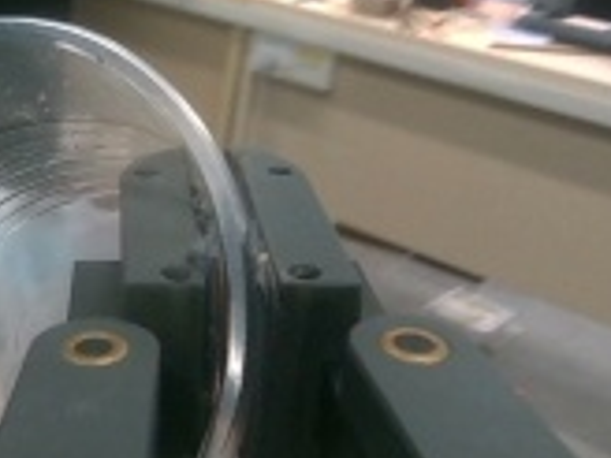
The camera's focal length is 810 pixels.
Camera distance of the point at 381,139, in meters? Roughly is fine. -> 1.56 meters
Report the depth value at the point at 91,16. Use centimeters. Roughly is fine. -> 171 centimeters
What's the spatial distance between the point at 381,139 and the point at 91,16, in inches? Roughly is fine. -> 27 inches
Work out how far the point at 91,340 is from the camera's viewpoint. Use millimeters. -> 72 millimeters
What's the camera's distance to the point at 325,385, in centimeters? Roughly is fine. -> 8 centimeters
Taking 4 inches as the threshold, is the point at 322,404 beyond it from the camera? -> No
